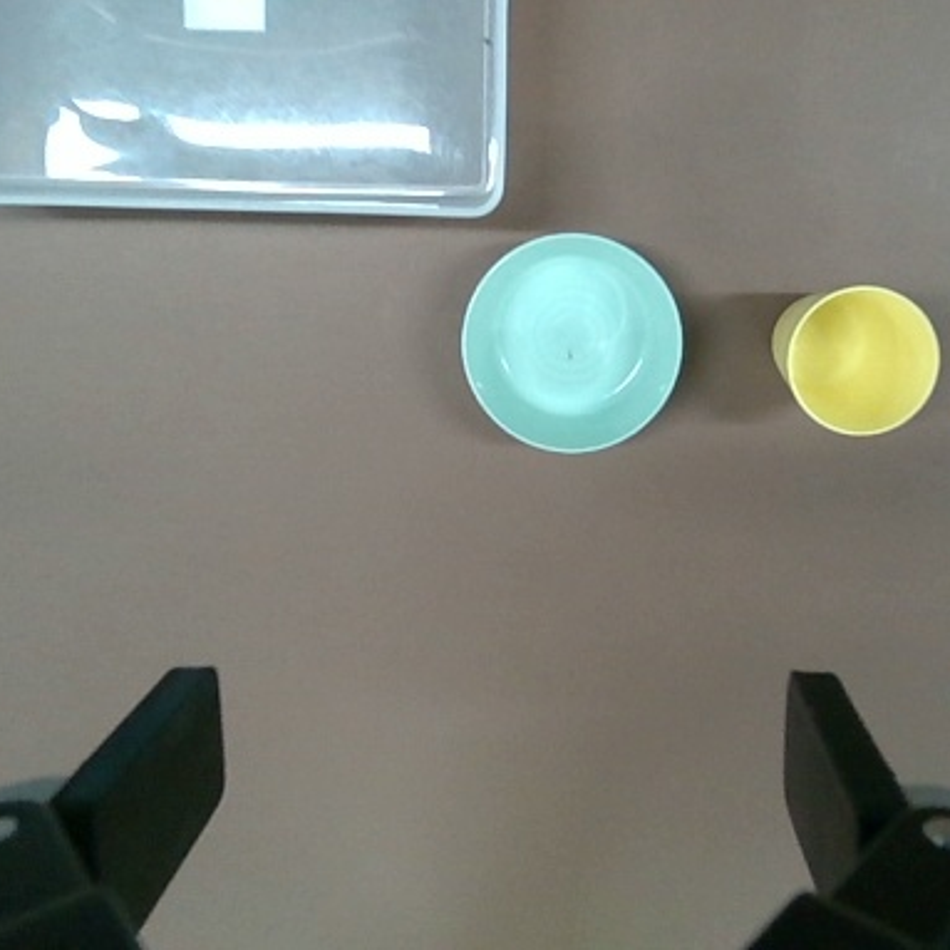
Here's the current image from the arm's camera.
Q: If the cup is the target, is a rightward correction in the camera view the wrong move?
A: no
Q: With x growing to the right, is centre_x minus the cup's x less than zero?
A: yes
